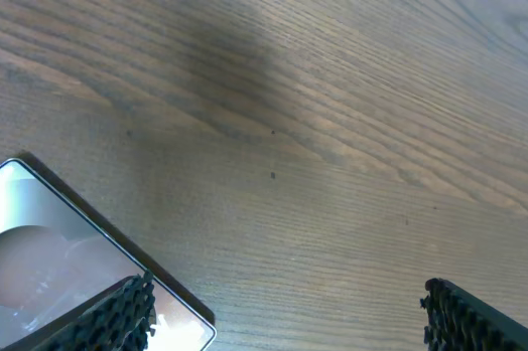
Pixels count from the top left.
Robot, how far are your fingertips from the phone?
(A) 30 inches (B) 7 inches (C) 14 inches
(B)
